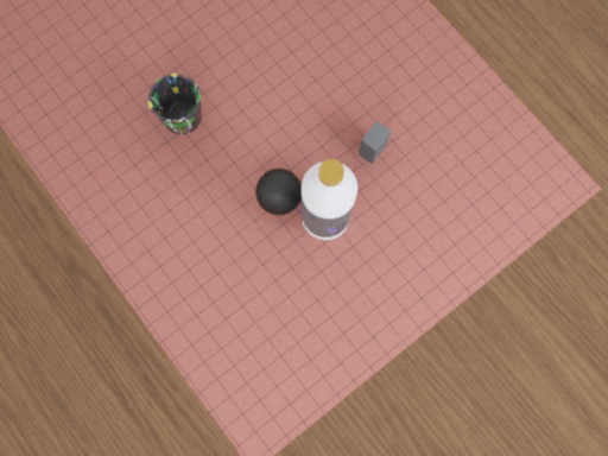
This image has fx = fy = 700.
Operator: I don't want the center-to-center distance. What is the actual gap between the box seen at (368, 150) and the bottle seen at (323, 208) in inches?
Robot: 2.8in
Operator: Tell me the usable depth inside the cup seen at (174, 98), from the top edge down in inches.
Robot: 2.5in
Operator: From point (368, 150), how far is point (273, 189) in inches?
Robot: 5.9in
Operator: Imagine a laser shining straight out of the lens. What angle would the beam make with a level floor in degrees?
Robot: 77°
